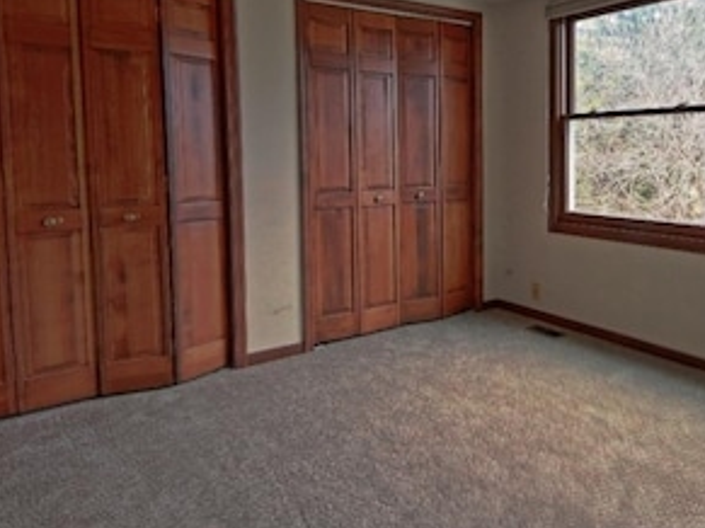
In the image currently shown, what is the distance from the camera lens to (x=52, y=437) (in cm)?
308

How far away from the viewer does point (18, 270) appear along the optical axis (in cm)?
324

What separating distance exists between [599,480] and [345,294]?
7.06ft

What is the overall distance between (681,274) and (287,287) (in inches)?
91.1

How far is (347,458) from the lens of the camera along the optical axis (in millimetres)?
2594

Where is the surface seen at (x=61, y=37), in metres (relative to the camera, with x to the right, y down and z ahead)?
(-1.33, -1.10, 3.12)

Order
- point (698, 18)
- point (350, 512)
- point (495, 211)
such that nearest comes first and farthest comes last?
point (350, 512)
point (698, 18)
point (495, 211)

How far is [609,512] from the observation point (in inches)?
80.2

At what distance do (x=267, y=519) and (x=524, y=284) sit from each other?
2.65 metres

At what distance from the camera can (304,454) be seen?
8.78 ft

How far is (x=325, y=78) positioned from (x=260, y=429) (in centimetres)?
203

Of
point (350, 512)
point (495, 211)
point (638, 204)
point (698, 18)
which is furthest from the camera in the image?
point (495, 211)

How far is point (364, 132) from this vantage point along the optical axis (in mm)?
3920

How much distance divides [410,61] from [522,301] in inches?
75.2

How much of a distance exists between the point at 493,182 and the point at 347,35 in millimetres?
1530

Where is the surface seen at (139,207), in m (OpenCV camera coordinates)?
(-1.03, -0.32, 3.40)

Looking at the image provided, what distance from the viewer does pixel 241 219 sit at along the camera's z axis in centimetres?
363

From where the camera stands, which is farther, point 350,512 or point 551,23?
point 551,23

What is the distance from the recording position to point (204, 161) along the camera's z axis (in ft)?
11.5

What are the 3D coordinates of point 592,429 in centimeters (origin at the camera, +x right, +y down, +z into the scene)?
(106, 72, 258)

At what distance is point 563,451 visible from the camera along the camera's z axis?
8.01ft

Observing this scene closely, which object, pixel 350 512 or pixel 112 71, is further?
pixel 112 71

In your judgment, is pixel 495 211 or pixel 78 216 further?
pixel 495 211
